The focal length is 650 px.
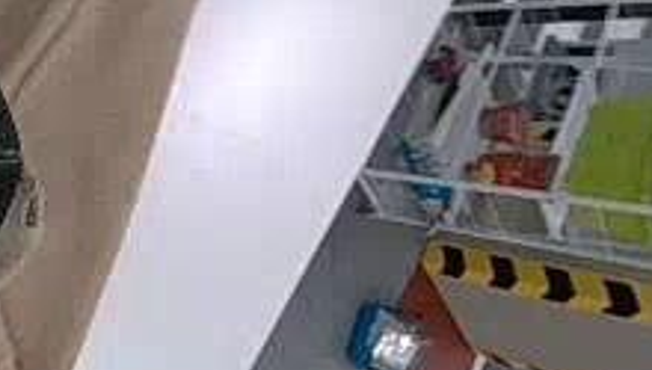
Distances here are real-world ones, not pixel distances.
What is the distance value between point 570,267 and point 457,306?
0.587 m

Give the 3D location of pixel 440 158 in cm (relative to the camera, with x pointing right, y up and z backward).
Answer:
(37.0, 9.1, -222.1)

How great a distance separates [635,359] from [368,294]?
37.62 inches

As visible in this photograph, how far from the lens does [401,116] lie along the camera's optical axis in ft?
7.226

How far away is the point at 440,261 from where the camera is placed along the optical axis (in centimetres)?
253.4

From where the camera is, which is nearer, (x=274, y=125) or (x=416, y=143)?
(x=274, y=125)

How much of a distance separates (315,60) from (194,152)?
6.54 inches

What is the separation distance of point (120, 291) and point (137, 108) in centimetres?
13.0

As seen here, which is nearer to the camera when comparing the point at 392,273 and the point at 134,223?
the point at 134,223

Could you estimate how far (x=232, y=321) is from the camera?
21.28 inches

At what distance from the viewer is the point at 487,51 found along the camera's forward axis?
231.5cm

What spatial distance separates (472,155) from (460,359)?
1.367m

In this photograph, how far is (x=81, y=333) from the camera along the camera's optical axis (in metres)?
0.406

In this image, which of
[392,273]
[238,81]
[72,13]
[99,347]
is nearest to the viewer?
[72,13]

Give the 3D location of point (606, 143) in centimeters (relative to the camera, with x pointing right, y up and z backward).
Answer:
(70.0, 10.8, -174.0)

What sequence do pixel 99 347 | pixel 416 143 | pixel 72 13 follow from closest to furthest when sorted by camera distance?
1. pixel 72 13
2. pixel 99 347
3. pixel 416 143

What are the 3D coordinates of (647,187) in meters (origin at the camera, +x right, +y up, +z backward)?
(0.749, -0.004, -1.637)

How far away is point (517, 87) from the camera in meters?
2.507

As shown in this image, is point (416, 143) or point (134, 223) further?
point (416, 143)

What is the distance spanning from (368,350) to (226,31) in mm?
1818

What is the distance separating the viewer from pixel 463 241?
2.492 meters

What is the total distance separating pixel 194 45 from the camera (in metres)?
0.470

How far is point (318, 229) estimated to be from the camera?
624 millimetres
